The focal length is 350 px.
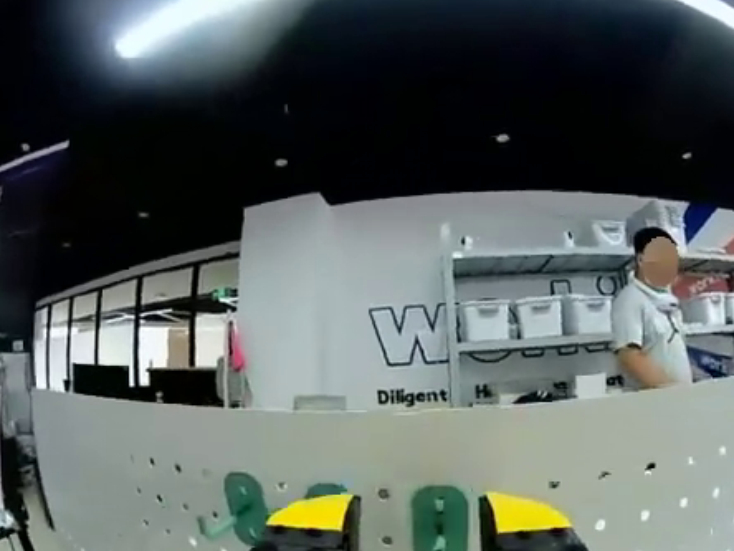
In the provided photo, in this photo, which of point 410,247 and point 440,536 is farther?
point 410,247

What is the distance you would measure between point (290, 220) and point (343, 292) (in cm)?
81.1

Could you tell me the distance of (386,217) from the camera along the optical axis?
2.902 m

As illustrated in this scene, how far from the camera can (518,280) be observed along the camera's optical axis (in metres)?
2.427

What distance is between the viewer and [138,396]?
251.7 centimetres

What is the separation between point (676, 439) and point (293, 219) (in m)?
3.041

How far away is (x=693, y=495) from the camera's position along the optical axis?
8.9 cm

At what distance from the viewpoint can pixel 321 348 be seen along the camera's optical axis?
2642 millimetres

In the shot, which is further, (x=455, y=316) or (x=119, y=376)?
(x=119, y=376)

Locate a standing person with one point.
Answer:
(653,331)

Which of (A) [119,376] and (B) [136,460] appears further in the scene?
(A) [119,376]

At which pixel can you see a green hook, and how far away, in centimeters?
(438, 525), 12.3 centimeters

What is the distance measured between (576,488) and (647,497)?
0.042 metres

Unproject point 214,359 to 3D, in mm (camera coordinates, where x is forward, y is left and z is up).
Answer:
(3498, 1697, -853)

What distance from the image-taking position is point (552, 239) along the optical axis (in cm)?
253.1

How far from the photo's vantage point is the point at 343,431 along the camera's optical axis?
0.473 ft

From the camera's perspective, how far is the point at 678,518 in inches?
3.47

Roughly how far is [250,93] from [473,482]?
2.421 meters

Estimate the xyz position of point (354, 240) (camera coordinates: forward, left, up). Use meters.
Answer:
(2.889, 0.104, 0.288)
